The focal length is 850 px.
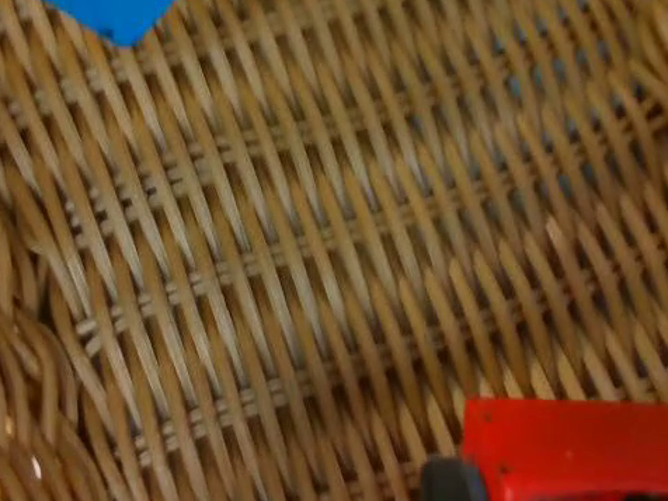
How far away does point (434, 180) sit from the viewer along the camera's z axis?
0.174m

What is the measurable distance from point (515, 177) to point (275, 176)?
48 millimetres

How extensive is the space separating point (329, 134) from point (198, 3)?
0.038 metres

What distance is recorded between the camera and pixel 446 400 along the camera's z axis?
0.536 ft

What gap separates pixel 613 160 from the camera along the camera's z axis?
17.6 cm

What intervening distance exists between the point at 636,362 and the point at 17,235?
0.124m

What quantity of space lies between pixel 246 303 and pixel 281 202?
0.022 meters

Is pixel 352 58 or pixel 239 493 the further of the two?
pixel 352 58

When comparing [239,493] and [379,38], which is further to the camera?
[379,38]

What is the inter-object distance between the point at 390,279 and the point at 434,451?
3.4 cm

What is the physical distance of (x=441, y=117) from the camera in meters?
0.178

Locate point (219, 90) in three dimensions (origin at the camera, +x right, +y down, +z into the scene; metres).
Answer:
(-0.023, -0.033, 0.178)

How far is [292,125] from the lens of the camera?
0.175 metres

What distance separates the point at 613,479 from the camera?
9.4cm

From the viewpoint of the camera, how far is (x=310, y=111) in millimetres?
176

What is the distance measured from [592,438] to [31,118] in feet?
0.408

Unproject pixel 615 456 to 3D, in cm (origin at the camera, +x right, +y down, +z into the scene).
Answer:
(3.3, 2.5, 10.1)

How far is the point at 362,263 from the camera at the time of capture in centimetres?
17.1

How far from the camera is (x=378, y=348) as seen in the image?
0.545ft

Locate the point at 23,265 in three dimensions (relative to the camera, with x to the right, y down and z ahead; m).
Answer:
(-0.060, 0.003, 0.165)
